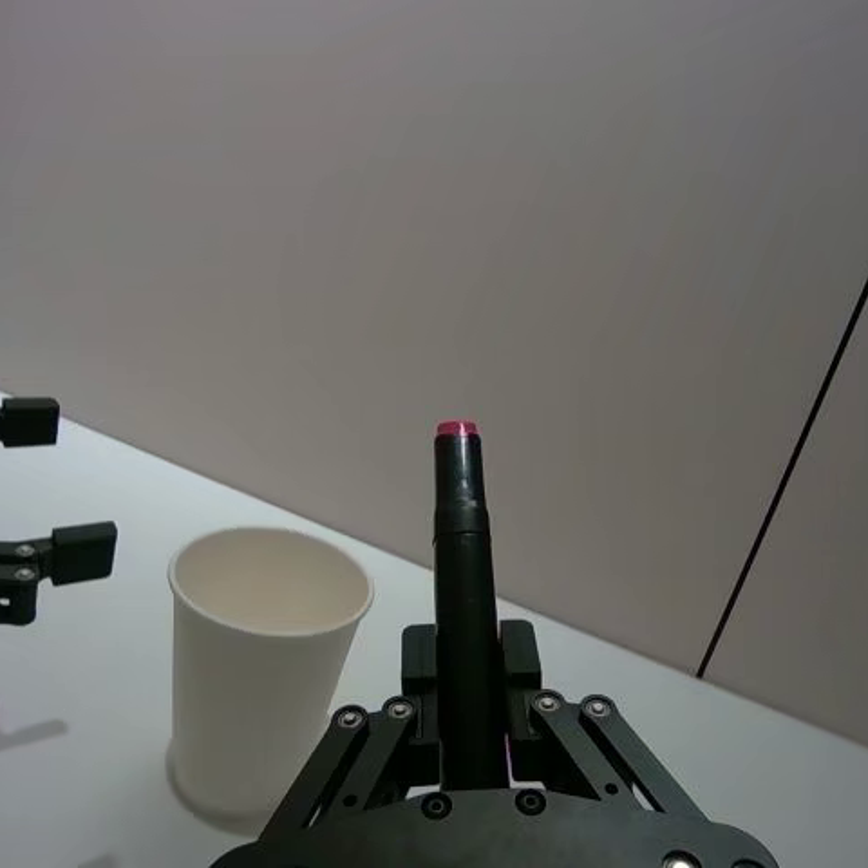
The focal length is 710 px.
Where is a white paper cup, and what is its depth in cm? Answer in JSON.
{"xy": [268, 675], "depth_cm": 27.9}
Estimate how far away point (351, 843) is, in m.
0.094
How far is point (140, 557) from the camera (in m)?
0.492
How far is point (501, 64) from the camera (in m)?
0.462
